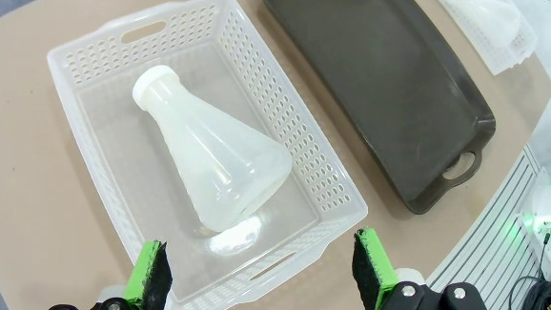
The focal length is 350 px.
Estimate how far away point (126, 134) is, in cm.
36.4
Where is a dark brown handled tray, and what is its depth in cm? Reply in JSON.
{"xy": [408, 94], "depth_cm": 47.8}
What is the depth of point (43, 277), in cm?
29.7
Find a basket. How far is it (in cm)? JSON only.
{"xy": [204, 37], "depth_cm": 41.3}
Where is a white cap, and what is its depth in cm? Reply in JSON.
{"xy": [155, 72], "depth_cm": 33.8}
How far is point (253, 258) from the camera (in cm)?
35.4
